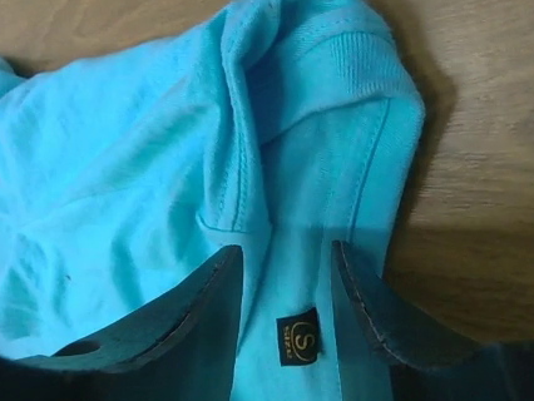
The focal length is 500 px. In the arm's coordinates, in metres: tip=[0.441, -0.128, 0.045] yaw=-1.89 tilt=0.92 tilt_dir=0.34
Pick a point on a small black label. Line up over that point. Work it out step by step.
Small black label: pixel (298, 331)
Where the gripper would land: (304, 248)
Gap right in the picture ≈ -0.001 m
Gap up in the picture ≈ -0.029 m
Picture right, in the arm's axes = (cos(yaw), sin(yaw)) = (cos(-1.89), sin(-1.89)) = (-0.314, -0.949)
Picture up, in the arm's axes = (-sin(yaw), cos(yaw)) = (0.949, -0.314)
Move = gap right × picture right + gap up × picture up = -0.001 × (-0.314, -0.949) + (-0.029) × (0.949, -0.314) = (-0.027, 0.010) m
Target = tip + move = (0.441, -0.128) + (-0.027, 0.010) = (0.414, -0.118) m
Length of the move = √((-0.027)² + 0.010²) = 0.029 m
Lined up before the move (within 0.02 m)? 0.029 ≥ 0.02, so no
